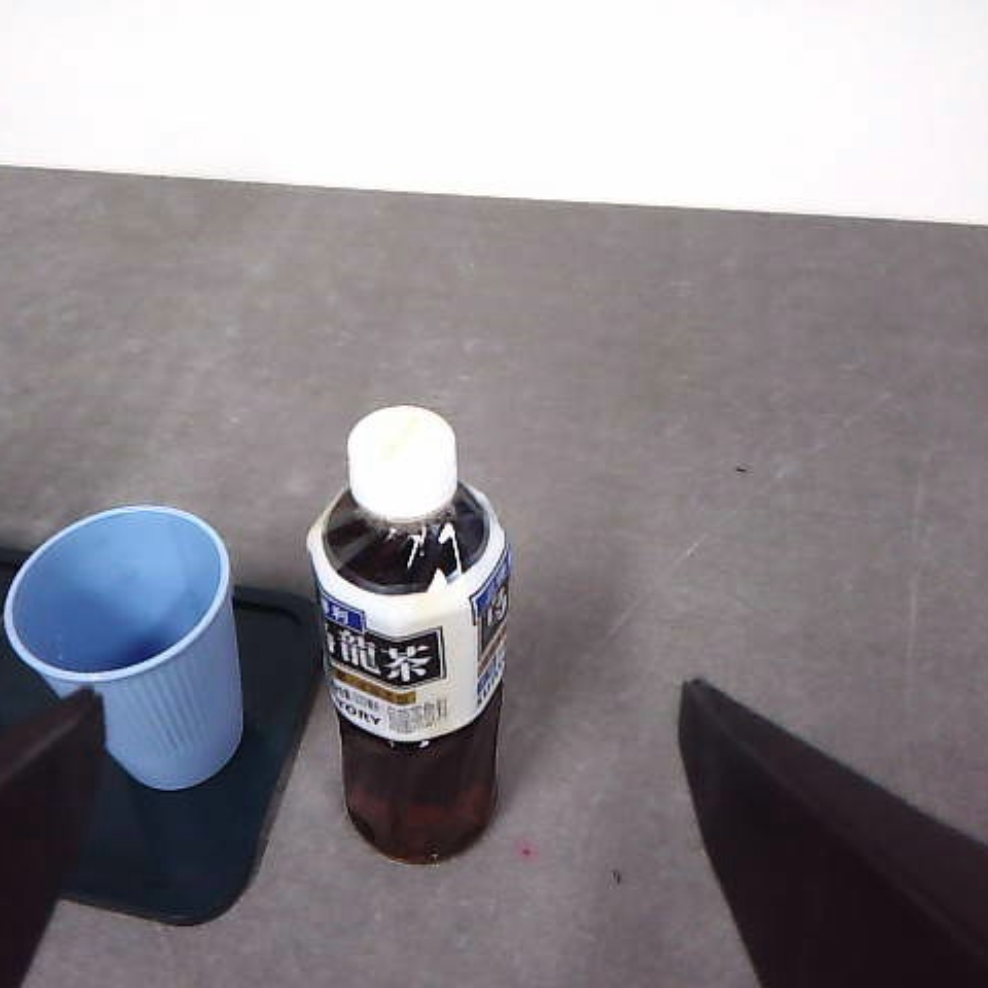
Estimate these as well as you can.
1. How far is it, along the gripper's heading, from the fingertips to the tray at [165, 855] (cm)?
20
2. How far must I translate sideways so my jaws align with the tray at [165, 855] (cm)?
left 9
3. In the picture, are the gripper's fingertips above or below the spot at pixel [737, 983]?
Above.
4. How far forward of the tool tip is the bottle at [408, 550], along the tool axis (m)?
0.13
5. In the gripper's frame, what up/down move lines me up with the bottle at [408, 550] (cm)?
down 4
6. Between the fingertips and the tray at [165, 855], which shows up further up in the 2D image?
The fingertips.
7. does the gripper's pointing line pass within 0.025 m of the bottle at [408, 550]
No.
